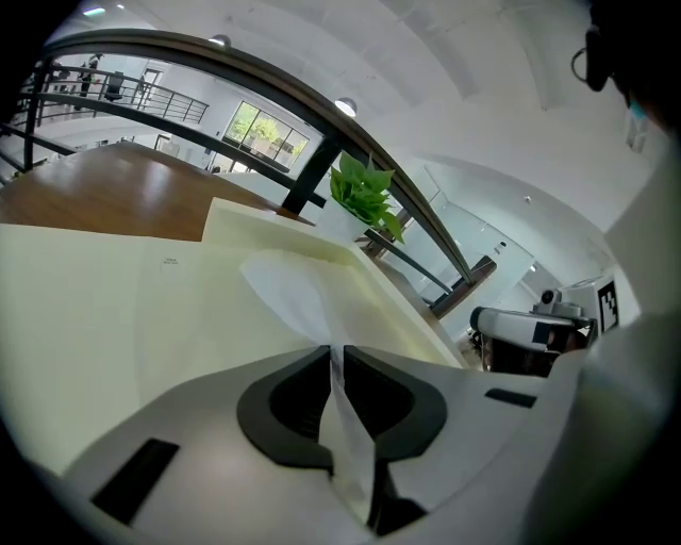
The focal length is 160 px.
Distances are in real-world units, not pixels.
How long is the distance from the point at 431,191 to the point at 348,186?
13.810ft

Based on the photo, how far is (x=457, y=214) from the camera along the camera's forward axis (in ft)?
10.954

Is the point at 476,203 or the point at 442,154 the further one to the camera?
the point at 476,203

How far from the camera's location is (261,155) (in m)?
4.427

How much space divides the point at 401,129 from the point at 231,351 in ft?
14.057

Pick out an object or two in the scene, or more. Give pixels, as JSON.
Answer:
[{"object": "paper", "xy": [294, 298]}]

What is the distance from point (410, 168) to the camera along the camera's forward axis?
283.3cm

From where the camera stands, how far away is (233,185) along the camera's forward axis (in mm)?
302

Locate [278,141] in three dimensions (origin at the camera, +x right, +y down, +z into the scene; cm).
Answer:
(-201.4, -428.5, 425.0)

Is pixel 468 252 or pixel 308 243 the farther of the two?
pixel 468 252

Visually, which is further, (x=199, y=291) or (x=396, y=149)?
(x=396, y=149)

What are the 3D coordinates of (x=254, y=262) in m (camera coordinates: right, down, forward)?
(-0.094, -0.010, 0.166)

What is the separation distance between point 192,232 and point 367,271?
0.237 metres

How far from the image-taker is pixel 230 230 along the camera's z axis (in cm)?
15.4

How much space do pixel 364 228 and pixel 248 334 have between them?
0.261 meters

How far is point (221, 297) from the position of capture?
5.12 inches

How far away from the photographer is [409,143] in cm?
251.0

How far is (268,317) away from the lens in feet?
0.465
